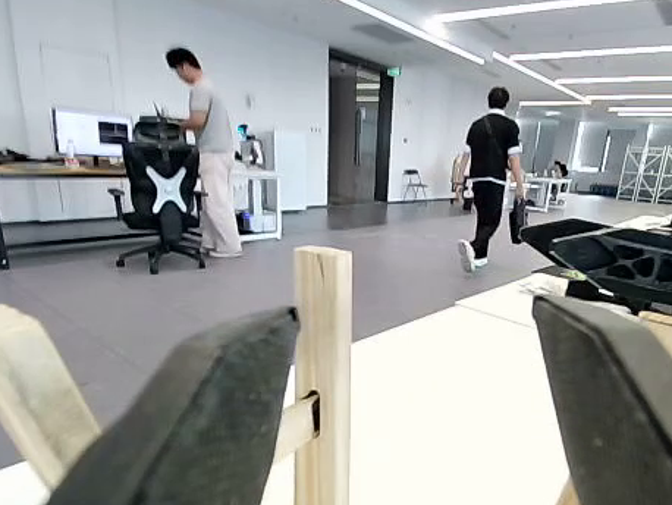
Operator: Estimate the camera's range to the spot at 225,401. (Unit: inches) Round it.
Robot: About 3in.
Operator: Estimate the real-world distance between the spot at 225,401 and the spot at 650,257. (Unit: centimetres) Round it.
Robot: I get 18cm.
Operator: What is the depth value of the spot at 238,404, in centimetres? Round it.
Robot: 7cm or so.
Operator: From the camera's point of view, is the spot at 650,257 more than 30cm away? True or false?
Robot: false
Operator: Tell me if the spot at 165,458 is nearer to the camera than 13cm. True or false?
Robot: true
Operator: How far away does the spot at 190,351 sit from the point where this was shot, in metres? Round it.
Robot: It's roughly 0.07m from the lens.
